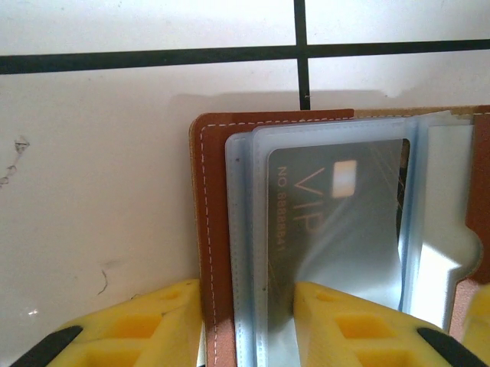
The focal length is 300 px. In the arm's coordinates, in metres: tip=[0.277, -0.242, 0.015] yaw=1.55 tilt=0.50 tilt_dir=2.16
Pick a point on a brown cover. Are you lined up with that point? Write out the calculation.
Brown cover: pixel (211, 129)
Spot straight below the gripper: (248, 295)
Offset right in the image ≈ -0.011 m
Offset up in the image ≈ 0.050 m
Image right, in the arm's axes = (cos(yaw), sin(yaw)) = (cos(1.55), sin(1.55)) = (0.021, 1.000)
Image up, in the arm's axes = (-sin(yaw), cos(yaw)) = (-1.000, 0.021)
Move = offset right · image right + offset up · image up = -0.011 · (0.021, 1.000) + 0.050 · (-1.000, 0.021) = (-0.050, -0.010) m
Goal = tip + move = (0.277, -0.242) + (-0.050, -0.010) = (0.227, -0.252) m
Distance to move = √((-0.050)² + (-0.010)²) = 0.051 m
Lined up (within 0.02 m)? 0.051 ≥ 0.02, so no
